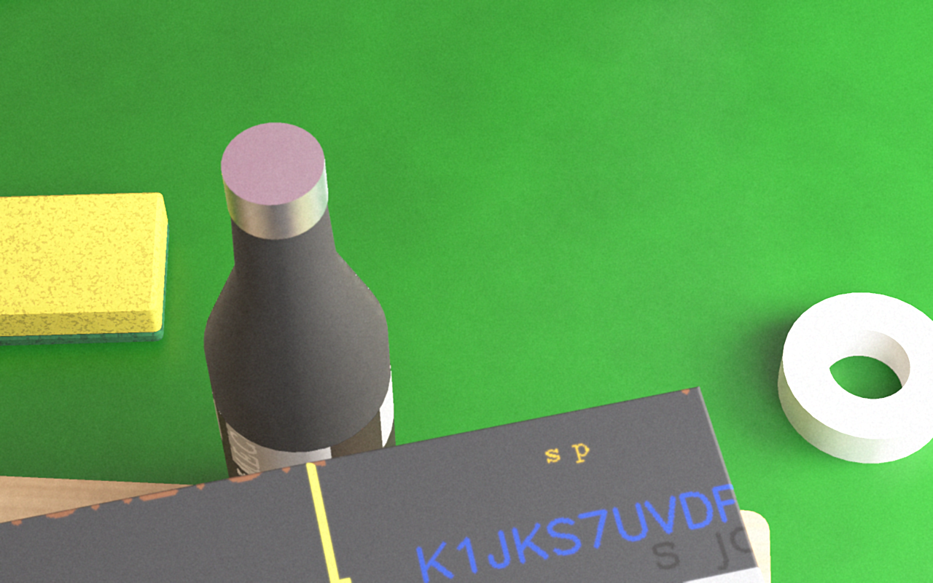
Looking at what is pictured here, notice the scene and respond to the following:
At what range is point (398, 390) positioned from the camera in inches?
33.85

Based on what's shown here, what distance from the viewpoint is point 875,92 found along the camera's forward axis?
942mm

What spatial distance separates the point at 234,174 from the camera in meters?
0.630

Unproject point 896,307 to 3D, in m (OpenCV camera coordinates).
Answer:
(0.169, 0.006, 0.857)

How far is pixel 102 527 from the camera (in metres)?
0.507

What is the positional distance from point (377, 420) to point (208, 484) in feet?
0.698

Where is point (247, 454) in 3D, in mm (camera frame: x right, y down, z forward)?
(-73, 54, 724)

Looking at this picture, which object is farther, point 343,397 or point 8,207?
point 8,207

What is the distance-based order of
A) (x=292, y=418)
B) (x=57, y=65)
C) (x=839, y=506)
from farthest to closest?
(x=57, y=65) > (x=839, y=506) > (x=292, y=418)

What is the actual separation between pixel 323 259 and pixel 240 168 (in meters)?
0.043

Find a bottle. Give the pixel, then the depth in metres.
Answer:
(292, 318), 0.669 metres

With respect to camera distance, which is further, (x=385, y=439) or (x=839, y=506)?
(x=839, y=506)

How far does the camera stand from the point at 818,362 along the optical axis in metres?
0.843

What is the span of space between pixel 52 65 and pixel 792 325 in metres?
0.341

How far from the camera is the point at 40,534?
1.659ft

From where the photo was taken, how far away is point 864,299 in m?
0.859

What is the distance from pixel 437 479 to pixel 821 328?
37.0 cm

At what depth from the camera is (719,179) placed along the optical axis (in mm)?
917
